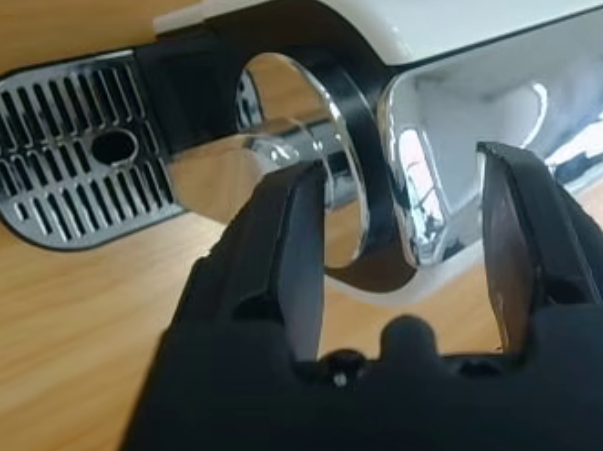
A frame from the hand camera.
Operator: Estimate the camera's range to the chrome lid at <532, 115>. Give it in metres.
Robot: Estimated at 0.143 metres.
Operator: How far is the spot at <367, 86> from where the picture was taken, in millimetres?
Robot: I'd estimate 139 millimetres.
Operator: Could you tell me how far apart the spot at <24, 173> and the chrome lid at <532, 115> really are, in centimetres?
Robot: 21.4 centimetres or so.
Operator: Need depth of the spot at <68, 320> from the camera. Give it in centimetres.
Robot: That's 30.4 centimetres.
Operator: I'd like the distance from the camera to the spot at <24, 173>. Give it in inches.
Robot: Around 10.1 inches.
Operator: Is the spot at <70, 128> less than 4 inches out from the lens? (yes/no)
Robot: No.
